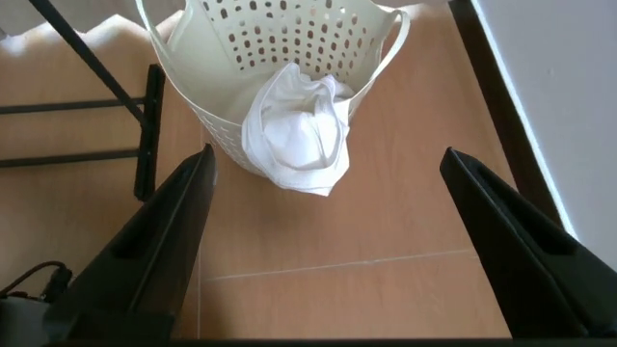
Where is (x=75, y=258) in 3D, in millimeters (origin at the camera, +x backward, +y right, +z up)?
(-720, -536, -193)

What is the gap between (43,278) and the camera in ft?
2.29

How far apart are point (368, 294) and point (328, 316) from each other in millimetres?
103

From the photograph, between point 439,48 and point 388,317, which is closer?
point 388,317

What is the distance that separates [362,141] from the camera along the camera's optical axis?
0.85 metres

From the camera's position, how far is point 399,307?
0.70 m

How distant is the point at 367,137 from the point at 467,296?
45.1 cm

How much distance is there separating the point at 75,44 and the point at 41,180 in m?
0.43

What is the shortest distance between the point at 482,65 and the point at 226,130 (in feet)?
2.60

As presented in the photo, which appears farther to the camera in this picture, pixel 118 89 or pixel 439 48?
pixel 439 48

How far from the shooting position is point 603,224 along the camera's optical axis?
2.009 feet

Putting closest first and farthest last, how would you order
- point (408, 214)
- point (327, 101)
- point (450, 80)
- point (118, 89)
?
point (327, 101)
point (118, 89)
point (408, 214)
point (450, 80)

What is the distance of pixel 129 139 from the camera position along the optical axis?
83.2cm

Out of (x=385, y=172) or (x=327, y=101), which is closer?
(x=327, y=101)

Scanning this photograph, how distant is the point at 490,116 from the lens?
0.89 metres

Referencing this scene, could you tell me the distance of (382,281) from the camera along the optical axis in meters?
0.72

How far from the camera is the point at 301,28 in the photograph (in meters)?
0.74

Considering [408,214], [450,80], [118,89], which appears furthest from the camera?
[450,80]

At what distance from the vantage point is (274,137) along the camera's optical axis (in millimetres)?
467

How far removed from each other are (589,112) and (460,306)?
0.48 meters

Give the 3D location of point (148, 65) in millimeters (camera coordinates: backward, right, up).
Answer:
(-922, -468, 327)

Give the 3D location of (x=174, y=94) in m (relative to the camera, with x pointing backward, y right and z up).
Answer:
(-0.884, -0.374, 0.227)

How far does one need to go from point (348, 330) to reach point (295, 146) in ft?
1.46
